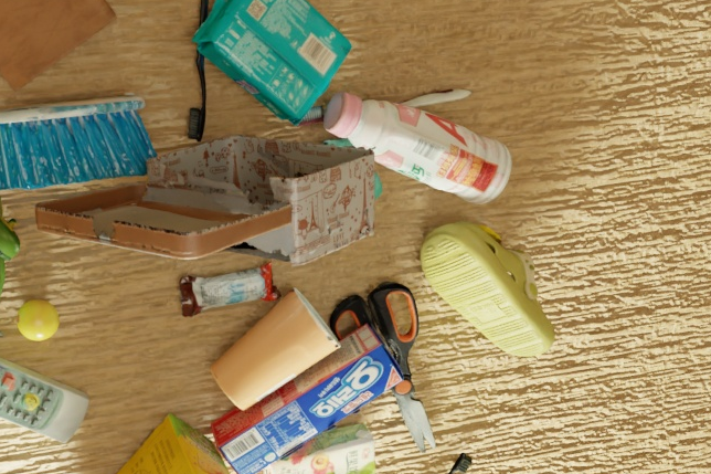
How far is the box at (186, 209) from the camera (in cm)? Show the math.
Edge pixels: (35, 204), (374, 223)
Physical size parallel to the image plane ≈ 28.9 cm
Apparent size = √((374 - 35)² + (223 - 204)²) = 340 px
Focal length ≈ 1010 px
Distance = focal length · physical size / apparent size = 1010 · 28.9 / 340 = 85.8 cm
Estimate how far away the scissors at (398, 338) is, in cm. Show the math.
Edge pixels: (335, 307), (436, 445)
Physical size parallel to the image plane ≈ 19.1 cm
Apparent size = √((436 - 335)² + (445 - 307)²) = 171 px
Distance = focal length · physical size / apparent size = 1010 · 19.1 / 171 = 112.8 cm
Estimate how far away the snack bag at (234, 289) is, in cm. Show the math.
Edge pixels: (180, 297), (273, 279)
Physical size parallel to the image plane ≈ 9.6 cm
Apparent size = √((273 - 180)² + (297 - 279)²) = 95 px
Distance = focal length · physical size / apparent size = 1010 · 9.6 / 95 = 102.1 cm
